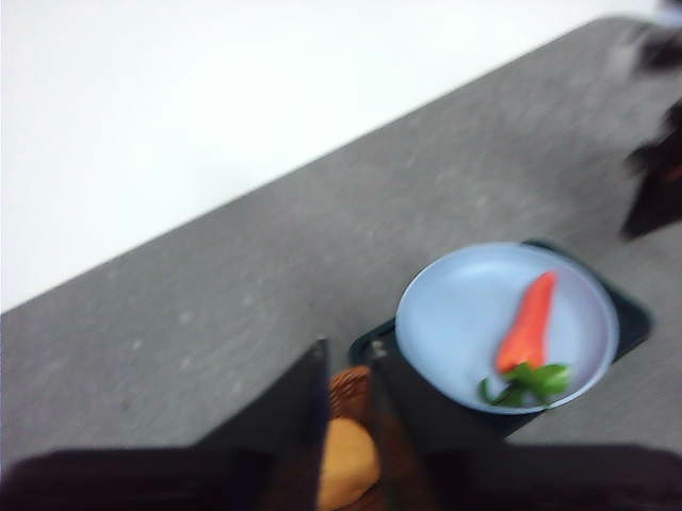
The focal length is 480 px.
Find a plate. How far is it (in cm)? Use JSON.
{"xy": [458, 309], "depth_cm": 53.7}
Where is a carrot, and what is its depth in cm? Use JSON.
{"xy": [522, 346], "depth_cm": 46.4}
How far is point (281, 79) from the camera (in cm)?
73.6
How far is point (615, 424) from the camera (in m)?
0.42
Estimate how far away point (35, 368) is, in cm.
62.6
